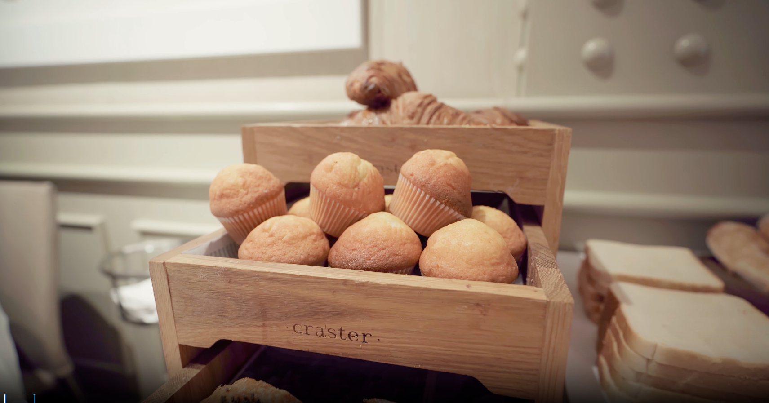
Operator: Roughly how long would you say the muffin at (468,254) is?
Robot: 5.8 centimetres
Operator: Where along the depth axis is the muffin at (468,254), counting from the camera?
Robot: 26.0 centimetres
Operator: Estimate depth: the wire basket.
Robot: 64.4 centimetres
Operator: Along the viewing direction, how far away is the fluted paper liner at (254,218)?
Robot: 30.6 centimetres
